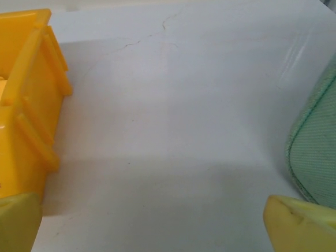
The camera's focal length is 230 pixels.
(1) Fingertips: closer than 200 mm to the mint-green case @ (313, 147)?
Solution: Yes
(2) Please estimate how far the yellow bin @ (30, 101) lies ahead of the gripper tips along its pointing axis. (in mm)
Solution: 69 mm
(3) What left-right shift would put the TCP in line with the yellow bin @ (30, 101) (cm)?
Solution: Left: 8.1 cm
